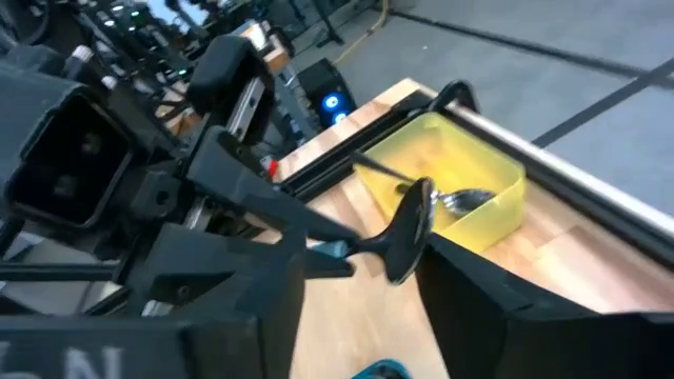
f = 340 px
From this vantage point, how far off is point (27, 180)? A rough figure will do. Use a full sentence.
Point (27, 180) lies at roughly 11 centimetres from the camera.

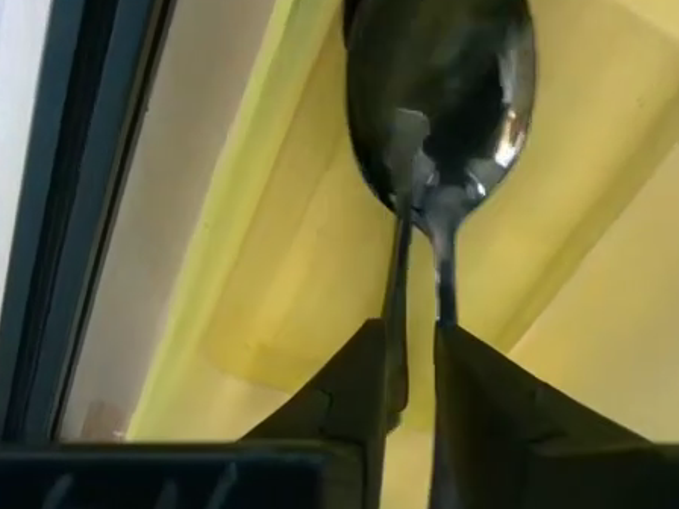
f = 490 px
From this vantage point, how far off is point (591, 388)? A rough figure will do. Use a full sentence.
Point (591, 388) lies at roughly 20 centimetres from the camera.

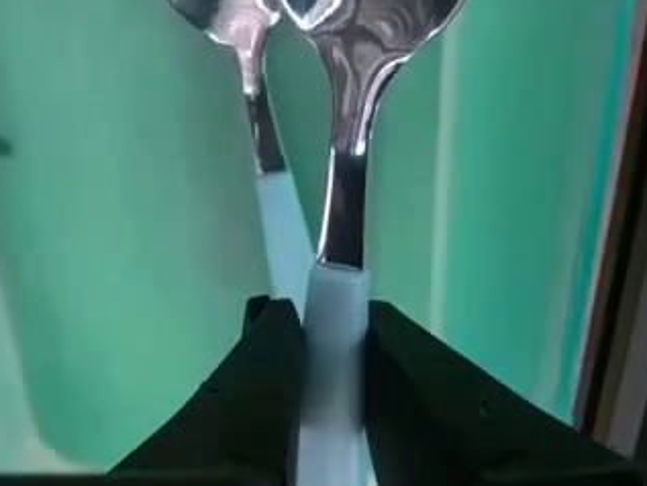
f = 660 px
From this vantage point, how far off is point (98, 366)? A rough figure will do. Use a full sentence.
Point (98, 366) lies at roughly 18 centimetres from the camera.

